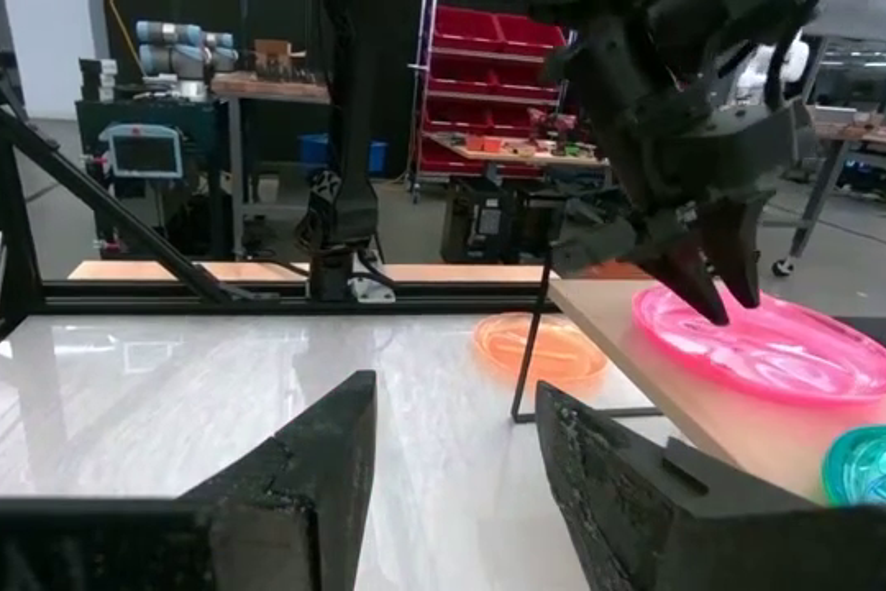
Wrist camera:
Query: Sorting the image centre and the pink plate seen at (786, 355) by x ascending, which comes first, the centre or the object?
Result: the centre
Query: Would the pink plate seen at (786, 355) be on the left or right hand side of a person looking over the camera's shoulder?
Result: right
